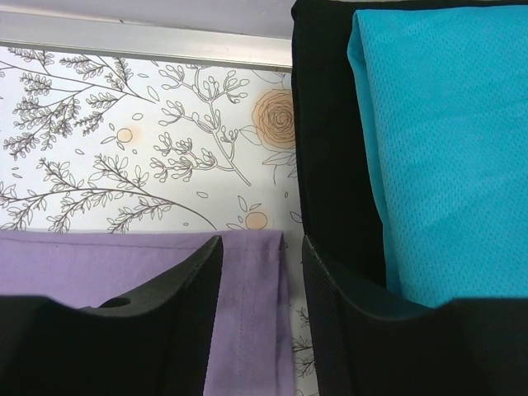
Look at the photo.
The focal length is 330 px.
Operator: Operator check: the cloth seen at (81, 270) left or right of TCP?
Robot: Left
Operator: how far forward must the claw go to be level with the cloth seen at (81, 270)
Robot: 0.6 cm
